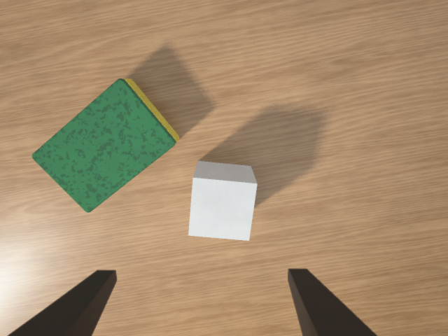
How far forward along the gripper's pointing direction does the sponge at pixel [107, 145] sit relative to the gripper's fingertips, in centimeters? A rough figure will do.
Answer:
15
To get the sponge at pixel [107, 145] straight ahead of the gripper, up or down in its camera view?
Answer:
up
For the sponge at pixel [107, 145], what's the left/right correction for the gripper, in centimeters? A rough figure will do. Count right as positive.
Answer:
-10
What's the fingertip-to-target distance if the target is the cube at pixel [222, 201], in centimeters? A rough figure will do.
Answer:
13
